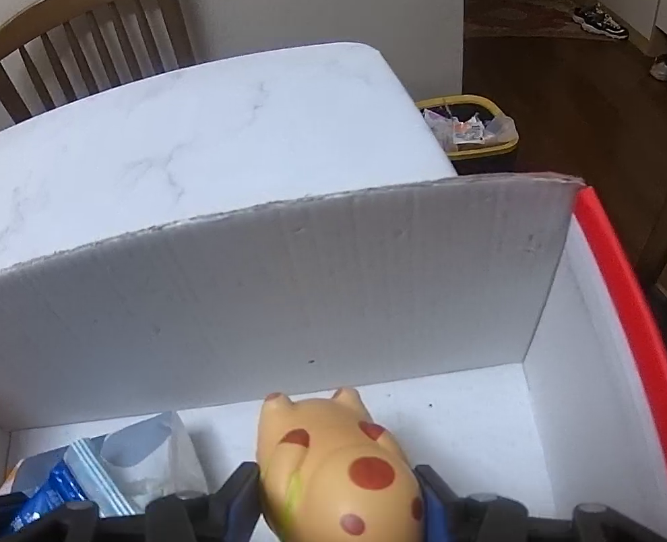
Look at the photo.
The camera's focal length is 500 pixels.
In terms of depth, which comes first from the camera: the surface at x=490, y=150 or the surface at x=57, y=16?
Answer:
the surface at x=57, y=16
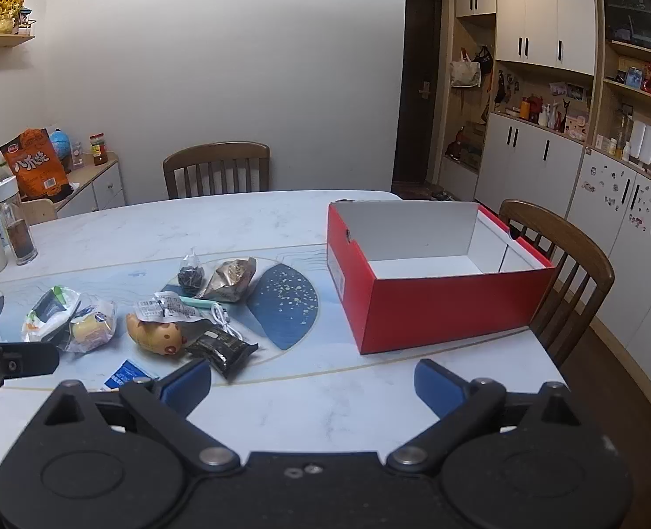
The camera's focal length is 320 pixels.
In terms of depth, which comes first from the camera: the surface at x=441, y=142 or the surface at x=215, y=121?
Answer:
the surface at x=215, y=121
